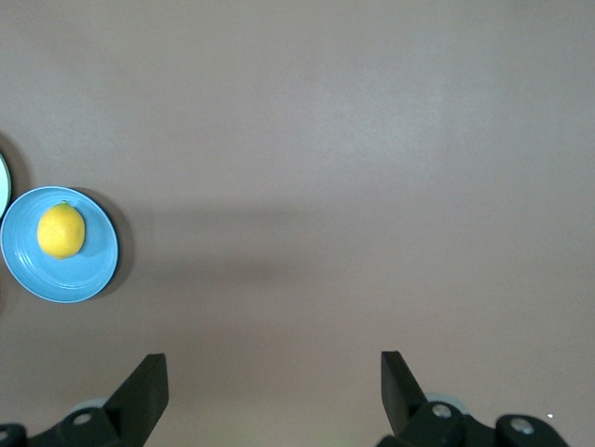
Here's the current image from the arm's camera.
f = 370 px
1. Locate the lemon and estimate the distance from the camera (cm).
x=62, y=231, 56.3 centimeters
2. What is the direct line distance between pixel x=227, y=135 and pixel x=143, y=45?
18.9 centimeters
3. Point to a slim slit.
I can't tell, because I don't see any slim slit.
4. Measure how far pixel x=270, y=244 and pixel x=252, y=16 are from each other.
35.5 centimeters
